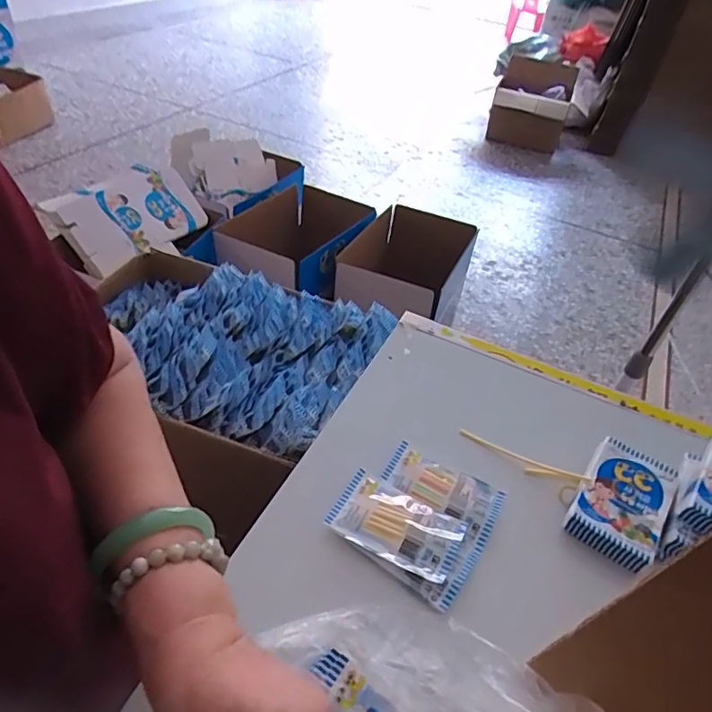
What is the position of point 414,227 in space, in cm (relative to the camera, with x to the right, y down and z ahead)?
(14.4, -31.5, 128.3)

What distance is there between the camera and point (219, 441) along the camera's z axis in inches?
23.54

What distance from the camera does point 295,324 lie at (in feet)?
2.462

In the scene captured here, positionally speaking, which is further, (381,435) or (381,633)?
(381,435)

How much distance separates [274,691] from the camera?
25.4 centimetres

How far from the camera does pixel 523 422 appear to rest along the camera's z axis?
616 mm

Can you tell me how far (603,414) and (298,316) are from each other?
0.420 metres

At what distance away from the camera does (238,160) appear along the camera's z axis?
4.201ft

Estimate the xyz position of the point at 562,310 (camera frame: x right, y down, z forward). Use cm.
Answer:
(73.4, -16.1, 185.9)

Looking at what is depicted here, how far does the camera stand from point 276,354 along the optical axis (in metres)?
0.714

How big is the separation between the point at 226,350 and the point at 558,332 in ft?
4.494

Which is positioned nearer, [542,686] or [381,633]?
[542,686]

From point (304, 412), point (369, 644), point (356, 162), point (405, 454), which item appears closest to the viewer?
point (369, 644)

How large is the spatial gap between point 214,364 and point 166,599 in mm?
424

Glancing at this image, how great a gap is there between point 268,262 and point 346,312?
0.338 metres

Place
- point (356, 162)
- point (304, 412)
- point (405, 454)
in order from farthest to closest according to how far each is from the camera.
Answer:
point (356, 162) > point (304, 412) > point (405, 454)

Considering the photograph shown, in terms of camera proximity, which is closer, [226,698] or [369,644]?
[226,698]

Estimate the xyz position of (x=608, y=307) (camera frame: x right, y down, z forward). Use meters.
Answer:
(0.897, -0.174, 1.861)

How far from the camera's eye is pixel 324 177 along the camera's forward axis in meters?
2.567

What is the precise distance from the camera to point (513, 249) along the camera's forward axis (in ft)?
6.826

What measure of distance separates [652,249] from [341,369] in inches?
75.60

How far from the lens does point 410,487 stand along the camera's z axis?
0.468m

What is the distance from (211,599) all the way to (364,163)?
2.556m
